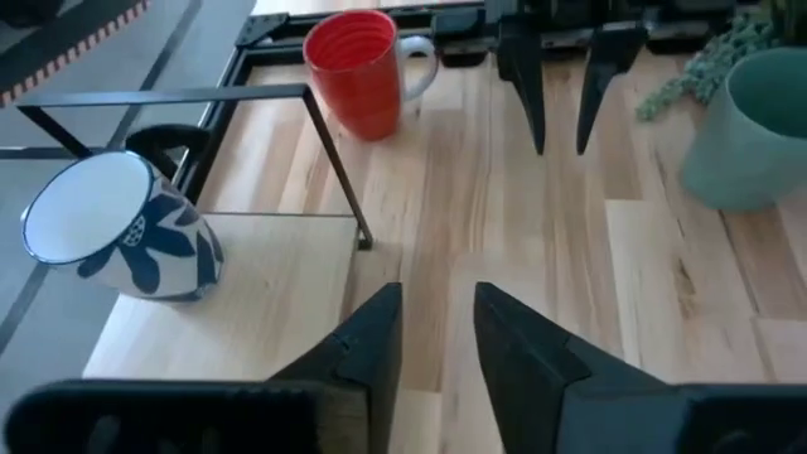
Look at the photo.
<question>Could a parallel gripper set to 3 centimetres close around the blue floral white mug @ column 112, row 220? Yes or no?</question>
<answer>no</answer>
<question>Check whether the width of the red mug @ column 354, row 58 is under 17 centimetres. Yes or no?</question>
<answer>yes</answer>
